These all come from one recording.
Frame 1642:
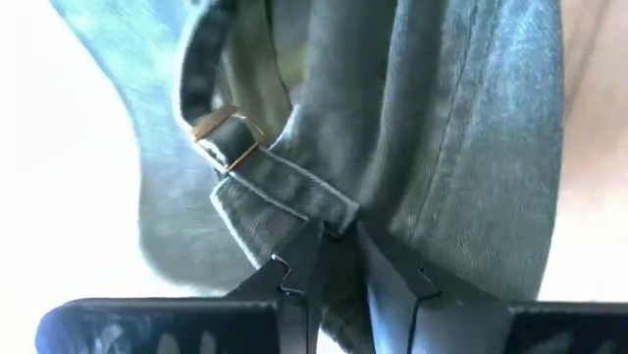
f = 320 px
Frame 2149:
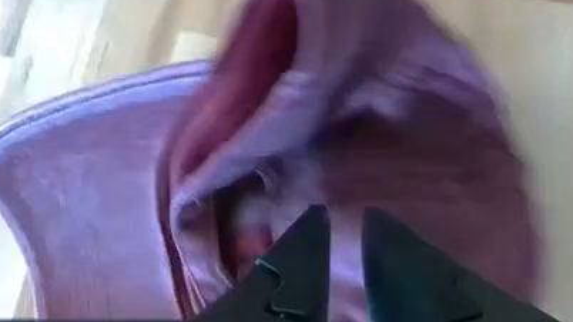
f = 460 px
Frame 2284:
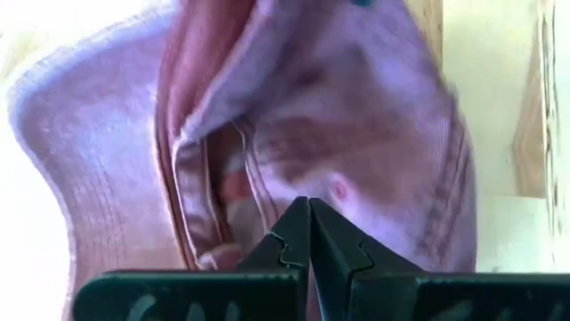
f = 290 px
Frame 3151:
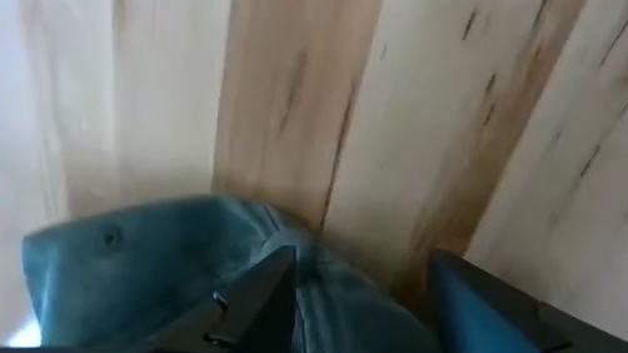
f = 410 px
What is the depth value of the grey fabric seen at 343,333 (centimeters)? 10.9 cm
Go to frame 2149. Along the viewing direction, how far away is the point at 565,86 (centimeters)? 18.3 cm
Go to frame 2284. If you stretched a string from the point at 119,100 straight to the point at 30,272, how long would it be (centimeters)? 12.0 cm
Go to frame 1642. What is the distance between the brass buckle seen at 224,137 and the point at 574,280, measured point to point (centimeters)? 14.2 cm
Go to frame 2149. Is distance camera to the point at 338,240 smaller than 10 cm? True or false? false
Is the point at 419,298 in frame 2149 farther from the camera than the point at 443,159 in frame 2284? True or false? false
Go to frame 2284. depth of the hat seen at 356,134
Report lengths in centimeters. 13.6 cm
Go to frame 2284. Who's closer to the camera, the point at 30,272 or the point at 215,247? the point at 215,247
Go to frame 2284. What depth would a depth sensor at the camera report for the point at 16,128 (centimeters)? 17.2 cm
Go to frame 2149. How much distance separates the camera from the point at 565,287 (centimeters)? 17.5 cm
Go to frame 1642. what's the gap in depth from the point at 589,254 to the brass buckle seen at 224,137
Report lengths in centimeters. 4.9 cm
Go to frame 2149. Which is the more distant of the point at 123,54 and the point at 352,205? the point at 123,54
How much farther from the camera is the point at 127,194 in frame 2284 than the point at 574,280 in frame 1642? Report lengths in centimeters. 6.3 cm
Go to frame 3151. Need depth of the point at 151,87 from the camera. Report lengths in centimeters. 13.8 cm
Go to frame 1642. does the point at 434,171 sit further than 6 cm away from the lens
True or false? true
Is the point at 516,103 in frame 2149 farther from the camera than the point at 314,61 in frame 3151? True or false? true
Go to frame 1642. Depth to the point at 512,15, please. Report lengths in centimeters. 10.2 cm
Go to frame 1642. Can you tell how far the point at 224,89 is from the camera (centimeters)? 15.3 cm
